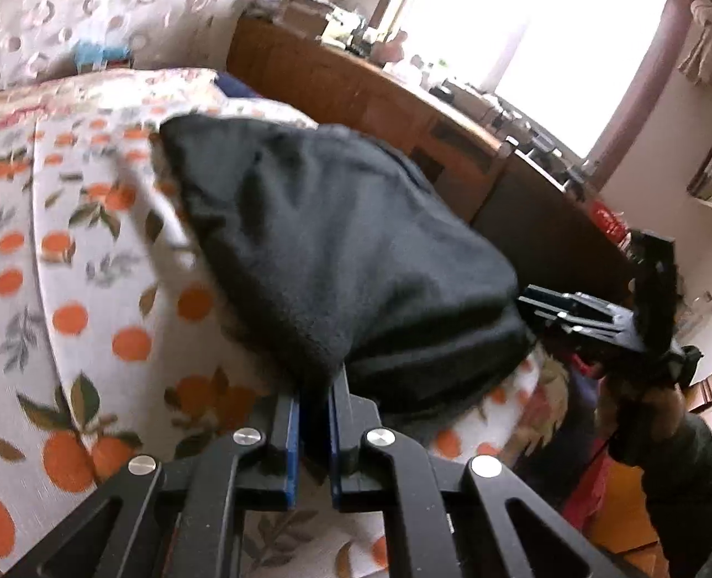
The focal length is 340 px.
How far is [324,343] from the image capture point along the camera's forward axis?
0.12 metres

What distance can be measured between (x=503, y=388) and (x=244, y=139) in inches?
12.30

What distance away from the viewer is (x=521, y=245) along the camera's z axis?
0.78 metres

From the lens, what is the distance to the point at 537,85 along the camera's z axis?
4.244ft

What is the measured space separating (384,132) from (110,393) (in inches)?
59.64

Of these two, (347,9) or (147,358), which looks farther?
(347,9)

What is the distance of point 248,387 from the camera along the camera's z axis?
0.16 metres

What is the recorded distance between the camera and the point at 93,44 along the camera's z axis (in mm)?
1061

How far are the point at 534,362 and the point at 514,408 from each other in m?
0.07

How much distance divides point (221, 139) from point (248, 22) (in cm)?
210.1

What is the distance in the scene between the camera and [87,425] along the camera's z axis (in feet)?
0.35

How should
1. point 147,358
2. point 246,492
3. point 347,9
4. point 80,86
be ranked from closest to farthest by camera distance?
point 246,492, point 147,358, point 80,86, point 347,9

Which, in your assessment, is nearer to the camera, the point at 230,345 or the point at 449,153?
the point at 230,345

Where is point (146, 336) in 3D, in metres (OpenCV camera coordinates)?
(-0.106, 0.025, 0.150)

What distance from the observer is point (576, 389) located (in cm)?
65.1

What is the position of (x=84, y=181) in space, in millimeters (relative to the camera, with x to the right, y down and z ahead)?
(-205, -85, 191)

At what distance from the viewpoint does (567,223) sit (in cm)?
65.5

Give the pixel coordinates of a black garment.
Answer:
[334, 249]
